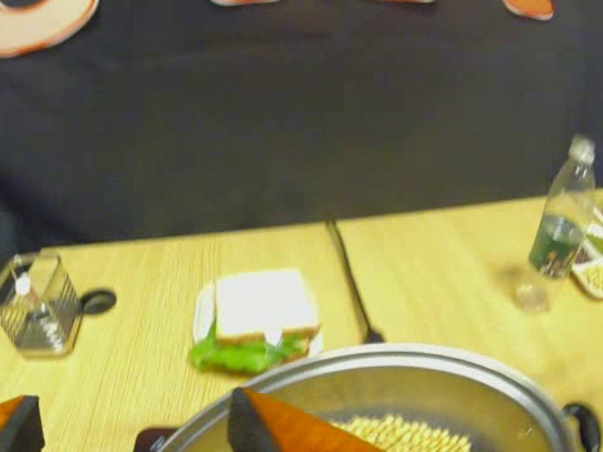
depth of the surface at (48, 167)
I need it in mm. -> 530 millimetres
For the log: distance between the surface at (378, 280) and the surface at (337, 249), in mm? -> 105 millimetres
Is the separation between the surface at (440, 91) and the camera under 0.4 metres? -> No
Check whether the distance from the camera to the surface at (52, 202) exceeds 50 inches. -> No
